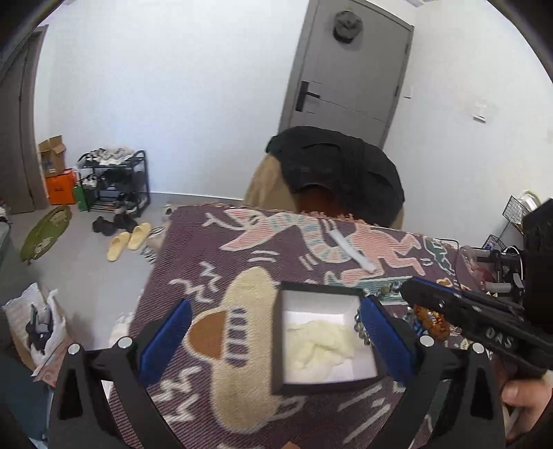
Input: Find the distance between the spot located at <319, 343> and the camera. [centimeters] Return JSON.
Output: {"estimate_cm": 22.8}
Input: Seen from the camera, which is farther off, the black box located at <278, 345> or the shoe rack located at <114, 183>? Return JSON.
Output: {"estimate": "shoe rack"}
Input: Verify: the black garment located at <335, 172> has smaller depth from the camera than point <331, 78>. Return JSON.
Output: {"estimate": true}
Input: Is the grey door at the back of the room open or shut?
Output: The grey door is shut.
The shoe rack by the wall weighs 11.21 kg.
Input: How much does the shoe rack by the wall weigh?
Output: The shoe rack by the wall weighs 11.21 kg.
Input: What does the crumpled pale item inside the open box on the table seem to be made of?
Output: Thin fabric or soft plastic
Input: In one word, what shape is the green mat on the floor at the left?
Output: Oval
